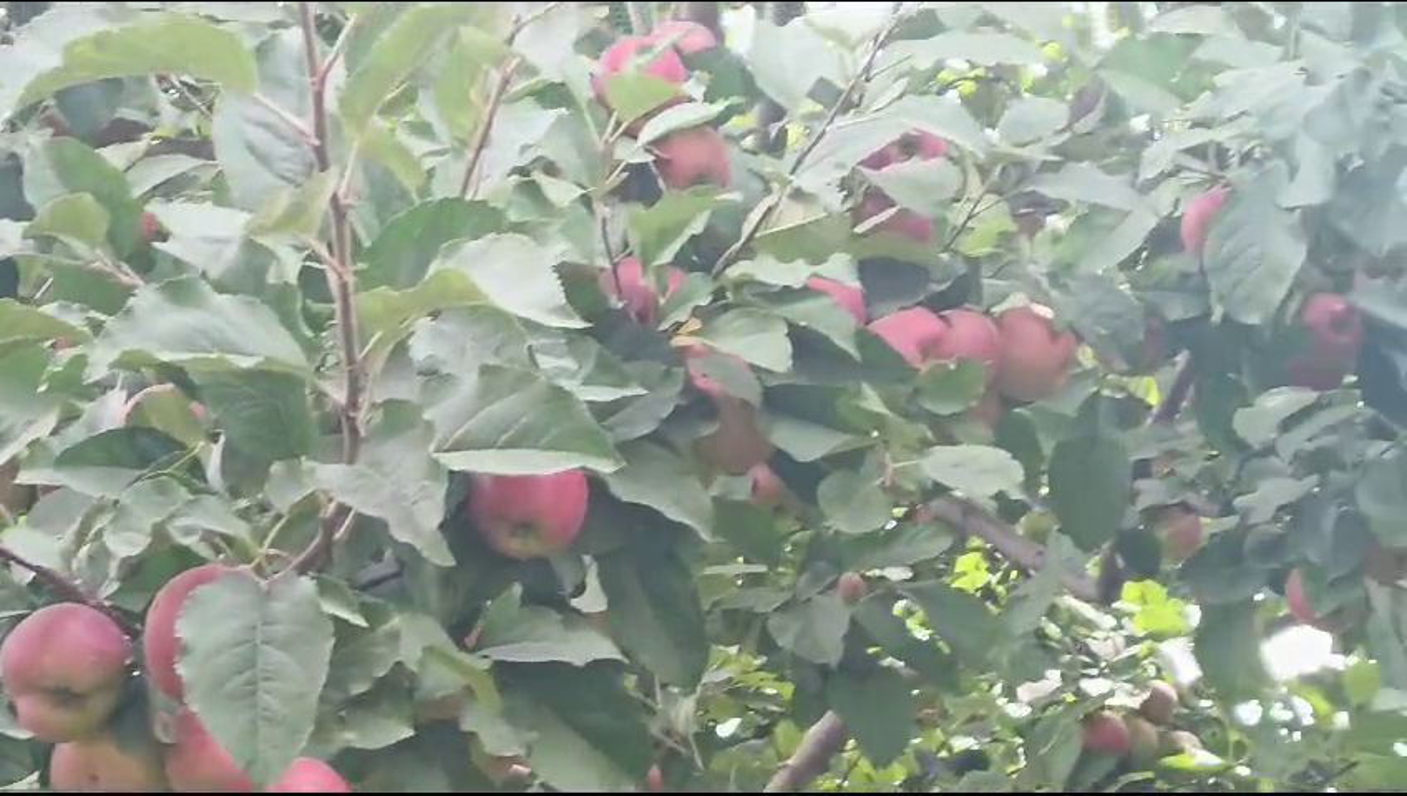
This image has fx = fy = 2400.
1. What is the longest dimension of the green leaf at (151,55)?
0.11 meters
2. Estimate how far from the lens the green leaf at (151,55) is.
1.21 meters
